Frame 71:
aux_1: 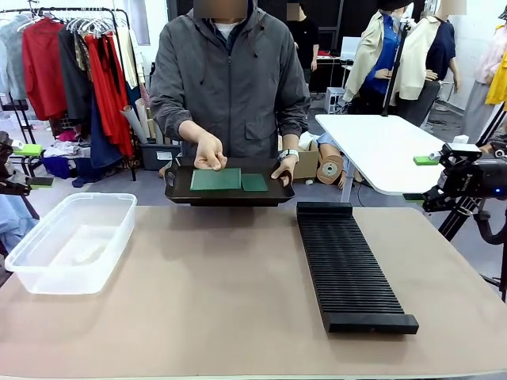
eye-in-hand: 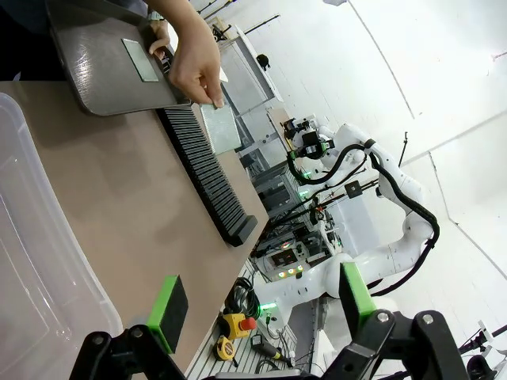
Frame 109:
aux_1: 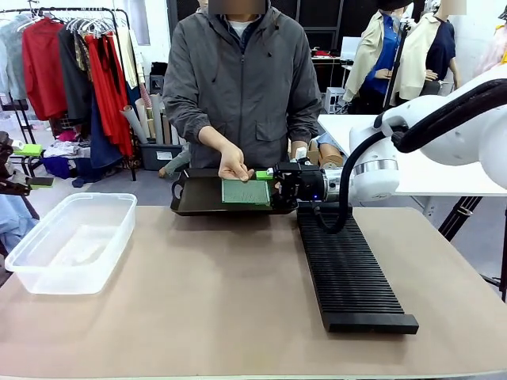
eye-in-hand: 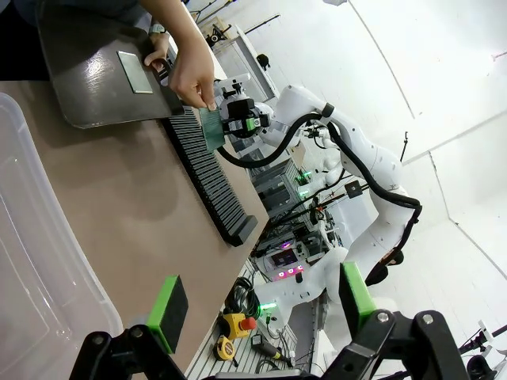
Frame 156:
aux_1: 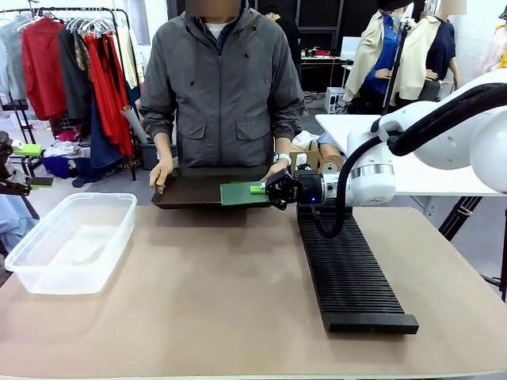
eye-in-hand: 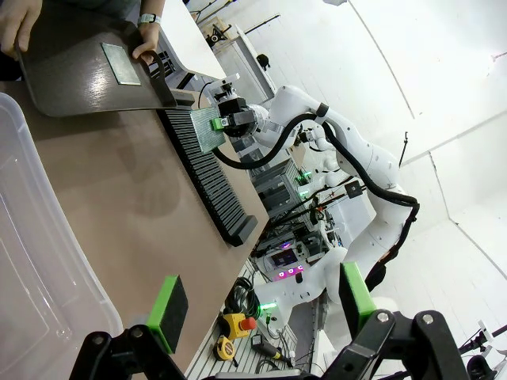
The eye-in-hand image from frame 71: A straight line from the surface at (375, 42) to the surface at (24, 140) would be 4.42 m long.
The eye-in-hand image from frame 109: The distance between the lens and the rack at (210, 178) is 0.83 m.
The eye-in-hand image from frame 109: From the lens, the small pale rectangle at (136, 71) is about 0.60 m away.
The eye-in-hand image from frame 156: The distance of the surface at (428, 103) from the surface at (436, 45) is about 0.94 m.
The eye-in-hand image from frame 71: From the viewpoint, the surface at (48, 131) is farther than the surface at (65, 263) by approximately 0.11 m.
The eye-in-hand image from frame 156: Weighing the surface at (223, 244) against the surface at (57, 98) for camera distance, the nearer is the surface at (57, 98).
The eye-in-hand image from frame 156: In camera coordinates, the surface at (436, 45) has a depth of 3.23 m.
